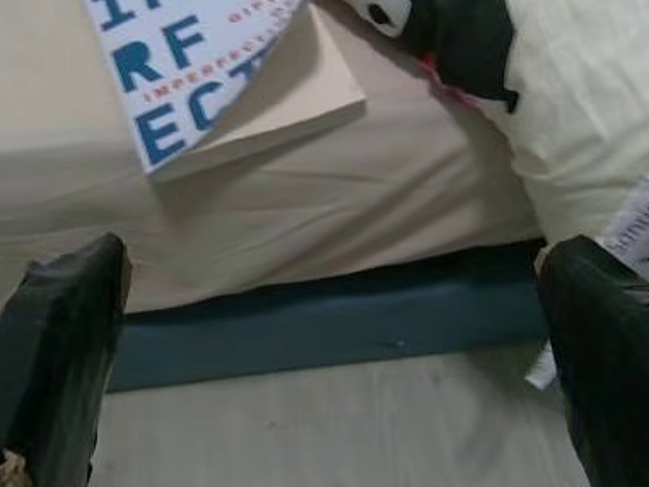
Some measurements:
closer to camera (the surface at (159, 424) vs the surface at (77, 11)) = The surface at (77, 11).
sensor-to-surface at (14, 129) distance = 48 centimeters.
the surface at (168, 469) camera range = 78 centimeters.
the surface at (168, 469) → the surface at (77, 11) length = 50 centimeters.
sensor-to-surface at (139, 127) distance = 47 centimeters.
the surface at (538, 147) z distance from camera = 44 centimeters.
